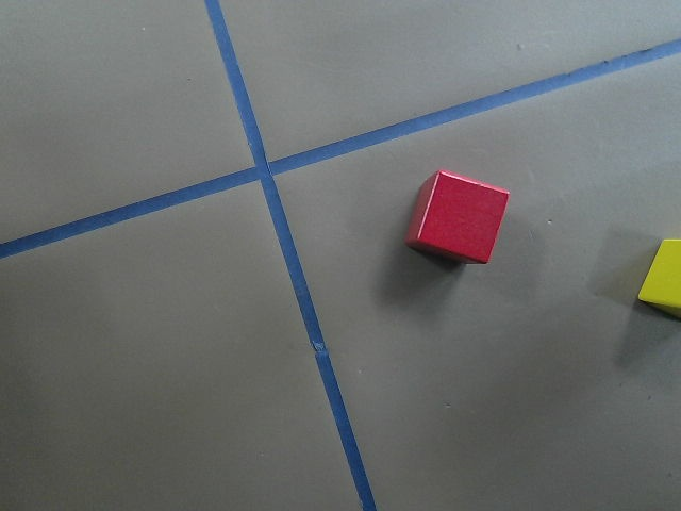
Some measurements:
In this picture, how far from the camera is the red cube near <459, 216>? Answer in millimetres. 312
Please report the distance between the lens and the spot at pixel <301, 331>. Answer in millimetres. 356
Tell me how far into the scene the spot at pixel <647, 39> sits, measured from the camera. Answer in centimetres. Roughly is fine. 37
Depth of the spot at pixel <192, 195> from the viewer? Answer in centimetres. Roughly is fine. 35
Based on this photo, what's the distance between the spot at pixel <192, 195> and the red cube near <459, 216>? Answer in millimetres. 186
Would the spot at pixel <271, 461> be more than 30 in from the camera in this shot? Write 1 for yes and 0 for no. 0
